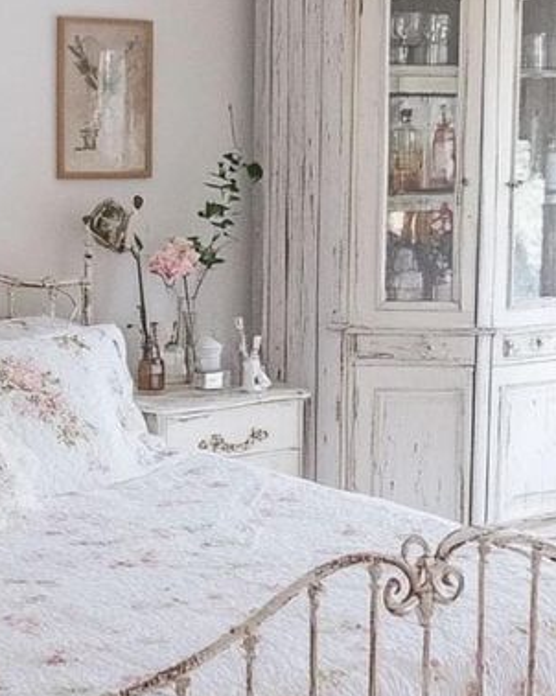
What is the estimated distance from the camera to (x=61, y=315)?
4742mm

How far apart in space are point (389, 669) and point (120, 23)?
8.68 feet

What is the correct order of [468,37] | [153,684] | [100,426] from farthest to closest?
[468,37], [100,426], [153,684]

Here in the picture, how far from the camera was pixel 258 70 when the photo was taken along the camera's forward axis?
16.9 ft

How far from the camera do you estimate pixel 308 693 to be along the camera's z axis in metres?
2.62

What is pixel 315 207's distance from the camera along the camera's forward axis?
16.3 ft

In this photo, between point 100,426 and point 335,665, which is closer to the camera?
point 335,665

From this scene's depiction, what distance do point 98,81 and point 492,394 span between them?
4.87 ft

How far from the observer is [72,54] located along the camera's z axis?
4.74 m

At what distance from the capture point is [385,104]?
15.9 feet

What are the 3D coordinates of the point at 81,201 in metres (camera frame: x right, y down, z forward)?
(-0.58, -0.43, 4.82)

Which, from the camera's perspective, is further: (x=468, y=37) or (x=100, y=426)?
(x=468, y=37)

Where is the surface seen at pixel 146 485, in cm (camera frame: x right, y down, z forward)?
(-32, 33, 397)

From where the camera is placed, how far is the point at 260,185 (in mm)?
5173

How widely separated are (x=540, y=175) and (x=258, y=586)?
2.29m

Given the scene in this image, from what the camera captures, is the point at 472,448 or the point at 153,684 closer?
the point at 153,684

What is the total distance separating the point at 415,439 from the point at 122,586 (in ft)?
6.43

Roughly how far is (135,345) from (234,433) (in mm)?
471

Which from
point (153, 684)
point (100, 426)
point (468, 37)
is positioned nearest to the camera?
point (153, 684)

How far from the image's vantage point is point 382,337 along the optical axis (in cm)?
490

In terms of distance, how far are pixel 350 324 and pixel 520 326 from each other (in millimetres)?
510

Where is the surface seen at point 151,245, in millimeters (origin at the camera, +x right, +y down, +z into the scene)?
(-386, -312, 5023)

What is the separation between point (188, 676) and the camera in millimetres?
2446
